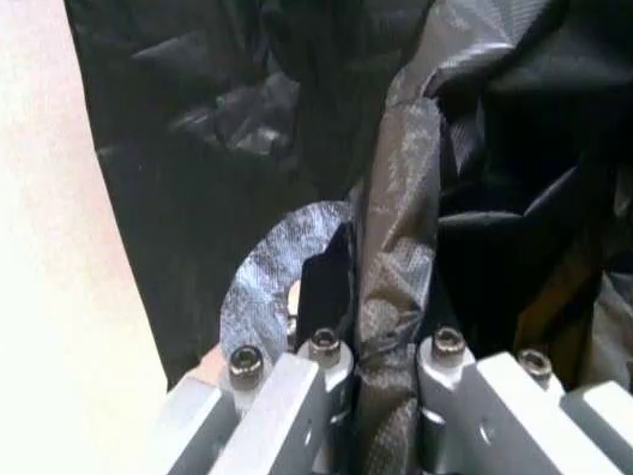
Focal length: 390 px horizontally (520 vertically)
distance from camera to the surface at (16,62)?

24 centimeters

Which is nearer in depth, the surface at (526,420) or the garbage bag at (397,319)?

the surface at (526,420)

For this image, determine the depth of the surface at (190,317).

26 centimeters

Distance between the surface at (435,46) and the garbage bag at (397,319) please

6 centimeters

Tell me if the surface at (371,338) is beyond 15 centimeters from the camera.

no

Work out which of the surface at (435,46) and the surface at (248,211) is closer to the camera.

the surface at (435,46)

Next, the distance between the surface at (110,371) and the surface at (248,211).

15 centimeters

